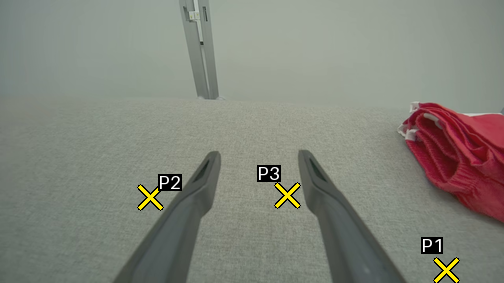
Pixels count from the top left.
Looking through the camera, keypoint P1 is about 123 millimeters away.
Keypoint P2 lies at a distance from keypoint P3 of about 120 millimeters.
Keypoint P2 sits 170 millimeters from the camera.
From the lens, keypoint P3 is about 172 millimeters away.
